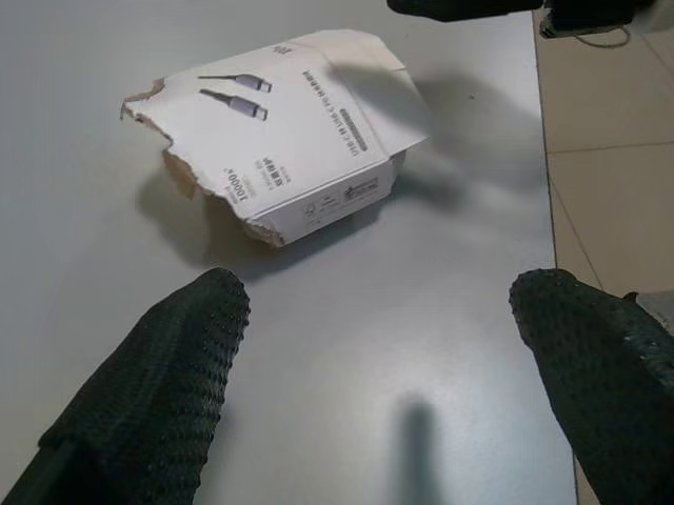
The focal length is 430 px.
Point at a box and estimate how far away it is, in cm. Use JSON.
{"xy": [279, 138], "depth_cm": 17.5}
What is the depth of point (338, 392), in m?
0.160
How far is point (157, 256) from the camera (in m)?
0.193
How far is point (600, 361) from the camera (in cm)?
7.0
